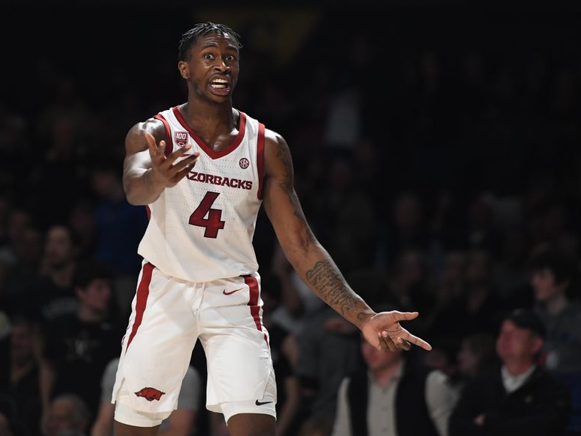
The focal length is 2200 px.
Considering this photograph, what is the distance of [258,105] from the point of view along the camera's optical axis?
27.2 m

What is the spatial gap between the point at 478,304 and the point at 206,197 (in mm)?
8062

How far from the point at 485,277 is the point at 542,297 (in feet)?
6.62

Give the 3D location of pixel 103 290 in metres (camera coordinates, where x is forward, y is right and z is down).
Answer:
(16.67, -1.41, 0.55)

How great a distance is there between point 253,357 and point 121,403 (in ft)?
2.15

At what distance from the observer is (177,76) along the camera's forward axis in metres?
28.5

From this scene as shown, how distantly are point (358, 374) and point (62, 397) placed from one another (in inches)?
81.8

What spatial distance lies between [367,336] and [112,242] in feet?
35.4

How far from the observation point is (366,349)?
1473 cm

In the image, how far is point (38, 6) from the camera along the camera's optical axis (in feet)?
102

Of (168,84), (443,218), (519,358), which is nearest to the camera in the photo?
(519,358)

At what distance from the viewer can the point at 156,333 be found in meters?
10.1

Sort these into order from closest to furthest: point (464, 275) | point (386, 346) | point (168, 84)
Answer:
1. point (386, 346)
2. point (464, 275)
3. point (168, 84)

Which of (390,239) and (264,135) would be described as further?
(390,239)

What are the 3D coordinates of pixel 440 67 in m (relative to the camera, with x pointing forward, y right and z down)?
(25.31, 1.72, -1.73)

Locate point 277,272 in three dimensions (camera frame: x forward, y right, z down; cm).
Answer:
(1911, -11, 47)

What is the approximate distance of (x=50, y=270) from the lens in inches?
740

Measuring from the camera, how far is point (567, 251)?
19606 millimetres

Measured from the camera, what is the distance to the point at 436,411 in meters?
14.6

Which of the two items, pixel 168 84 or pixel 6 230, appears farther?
pixel 168 84

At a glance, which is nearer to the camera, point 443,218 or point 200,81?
point 200,81

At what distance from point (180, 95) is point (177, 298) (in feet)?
58.2

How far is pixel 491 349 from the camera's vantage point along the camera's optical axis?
16.2 metres
